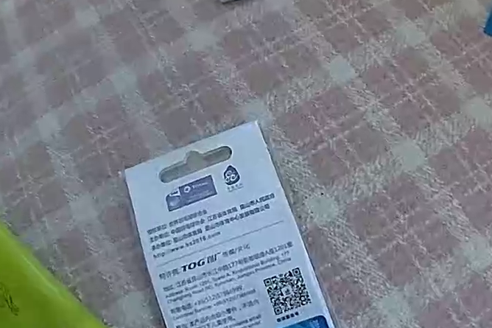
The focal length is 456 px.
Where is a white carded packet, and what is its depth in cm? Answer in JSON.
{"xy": [240, 279], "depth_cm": 16.0}
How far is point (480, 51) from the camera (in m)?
0.17
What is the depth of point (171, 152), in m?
0.17
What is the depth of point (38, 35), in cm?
19.8
